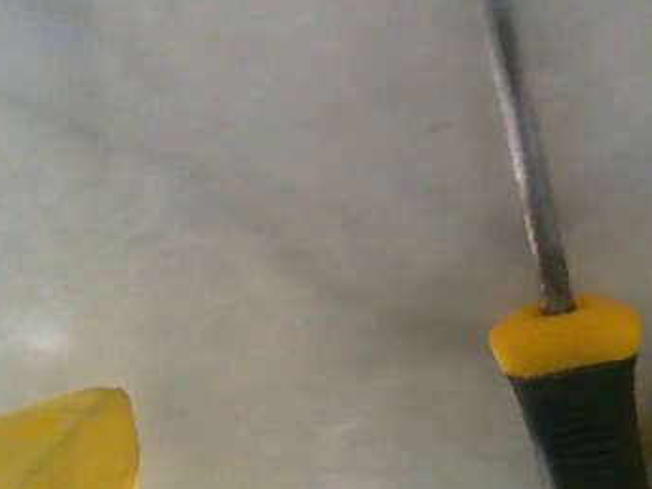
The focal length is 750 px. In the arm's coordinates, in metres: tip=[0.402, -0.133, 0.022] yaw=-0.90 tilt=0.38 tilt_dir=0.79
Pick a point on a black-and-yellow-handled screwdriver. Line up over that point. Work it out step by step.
Black-and-yellow-handled screwdriver: pixel (577, 423)
Going straight down, the gripper lands at: (398, 421)
Gap right in the picture ~ 0.022 m
Gap up in the picture ~ 0.003 m
Picture right, in the arm's axes = (cos(yaw), sin(yaw)) = (cos(-0.90), sin(-0.90)) = (0.622, -0.783)
Picture up, in the arm's axes = (-sin(yaw), cos(yaw)) = (0.783, 0.622)
Move = gap right * picture right + gap up * picture up = 0.022 * (0.622, -0.783) + 0.003 * (0.783, 0.622) = (0.016, -0.015) m
Goal = tip + move = (0.402, -0.133) + (0.016, -0.015) = (0.418, -0.148) m
Length of the move = sqrt(0.016**2 + (-0.015)**2) = 0.022 m
Lined up already (within 0.02 m)? 0.022 >= 0.02, so no
